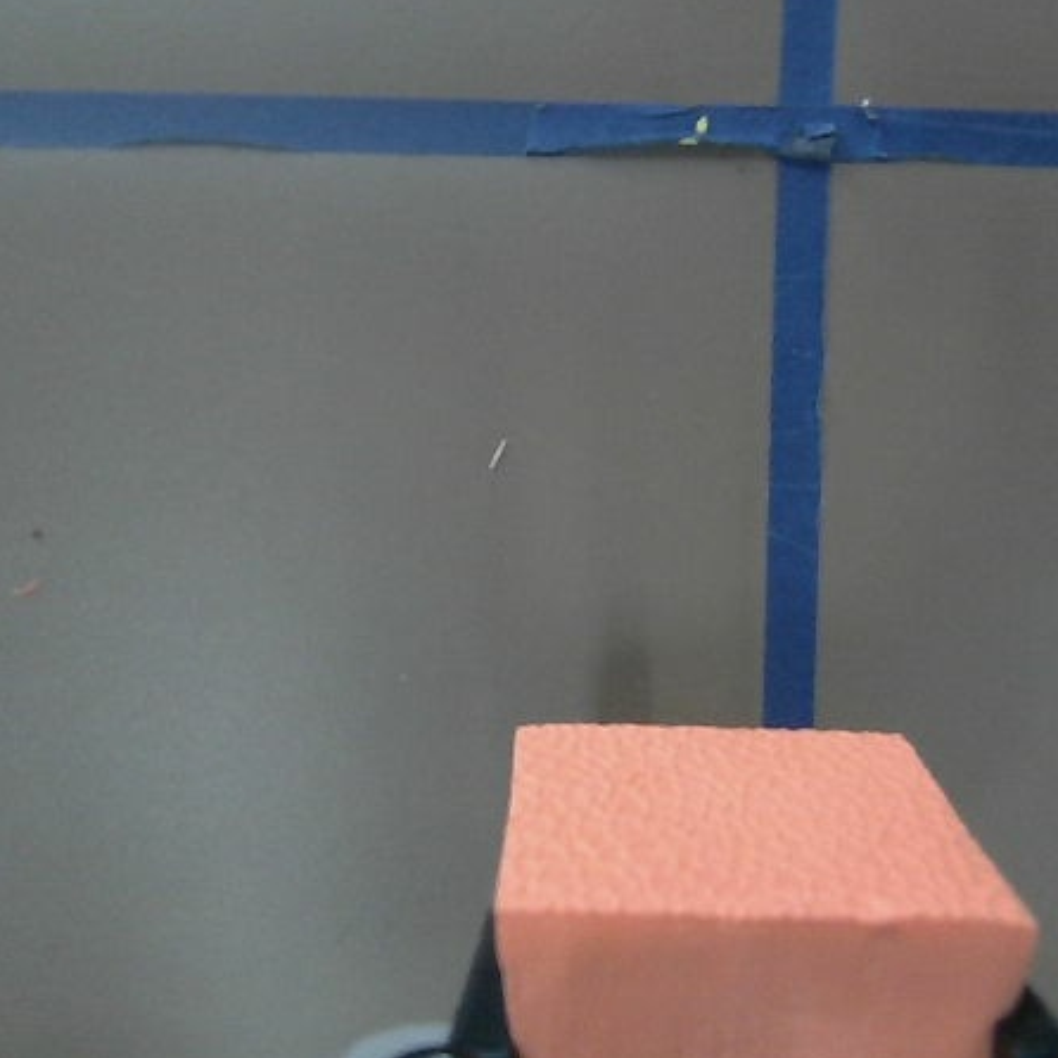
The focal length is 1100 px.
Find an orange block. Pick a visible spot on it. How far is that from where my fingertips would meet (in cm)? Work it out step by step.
Where the fingertips would meet: at (726, 957), depth ≈ 16.0 cm
Orange block: at (760, 933), depth ≈ 11.4 cm
Ahead = object depth - fingertip depth = 11.4 - 16.0 = -4.6 cm
Right of the fingertips ≈ 0.0 cm
Down from the fingertips ≈ -1.9 cm
Total distance = sqrt(ahead^2 + right^2 + down^2) = sqrt((-4.6)^2 + 0.0^2 + (-1.9)^2) = 5.0 cm
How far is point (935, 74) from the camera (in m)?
0.202
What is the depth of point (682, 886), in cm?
11.9
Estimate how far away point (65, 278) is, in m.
0.195
